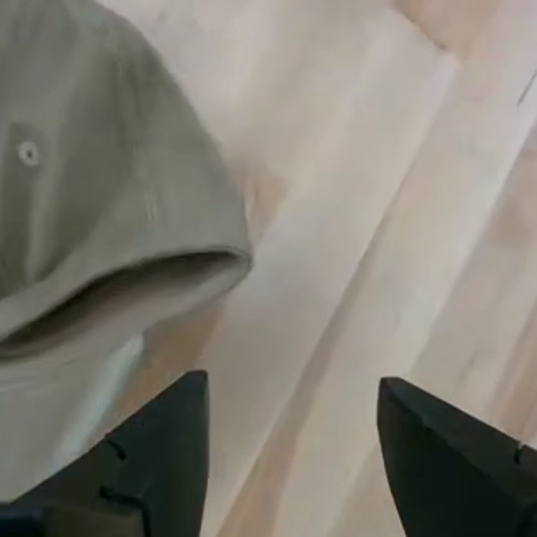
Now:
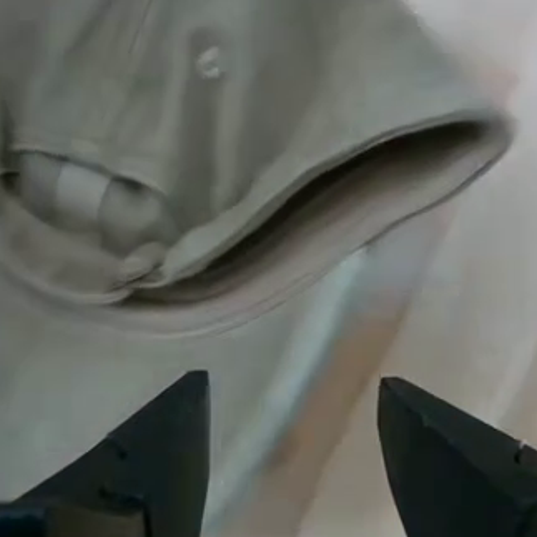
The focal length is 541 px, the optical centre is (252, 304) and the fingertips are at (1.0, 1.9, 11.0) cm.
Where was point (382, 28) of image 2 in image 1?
[180, 147]
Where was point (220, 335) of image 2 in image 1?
[21, 392]
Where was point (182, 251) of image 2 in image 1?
out of view
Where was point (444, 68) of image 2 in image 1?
[225, 195]
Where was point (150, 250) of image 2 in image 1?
out of view
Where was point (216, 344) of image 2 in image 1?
[17, 400]
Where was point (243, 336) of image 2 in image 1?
[40, 395]
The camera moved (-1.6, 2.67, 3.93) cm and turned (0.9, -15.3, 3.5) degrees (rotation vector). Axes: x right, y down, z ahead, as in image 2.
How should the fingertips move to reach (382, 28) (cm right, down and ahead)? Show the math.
Same point in image 1: (180, 147)
Lens distortion: small
With the camera's turn undone = (180, 147) rotated by (-0.9, 15.3, -3.5) degrees = (316, 157)
Shift in y = 157 − 28 = 129 px
Pixels from centre = 157 − 304 = -147 px
Depth = (focal length × move down − pixels from centre × move ahead) / shift = (541 × 2.67 − (-147) × 3.93) / 129 = (1444.47 − (-577.71)) / 129 = 2022.18 / 129 = 15.7 cm
Right of the camera = (x − centre x) × depth / focal length = (382 − 252) × 15.7 / 541 = 3.8 cm
Down from the camera = (y − centre y) × depth / focal length = (28 − 304) × 15.7 / 541 = -8.0 cm
Offset = (right, down, depth) − fingertips = (3.8, -8.0, 15.7) − (1.0, 1.9, 11.0) = (2.8, -9.9, 4.7) cm
Between the fingers? no
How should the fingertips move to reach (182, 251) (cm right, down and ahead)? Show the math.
Same point in image 1: out of view, so can't triangulate
Depth ≈ 15.9 cm
Right of the camera = (x − centre x) × depth / focal length = (182 − 252) × 15.9 / 541 = -2.1 cm
Down from the camera = (y − centre y) × depth / focal length = (251 − 304) × 15.9 / 541 = -1.6 cm
Offset = (right, down, depth) − fingertips = (-2.1, -1.6, 15.9) − (1.0, 1.9, 11.0) = (-3.1, -3.5, 4.9) cm
Between the fingers? no
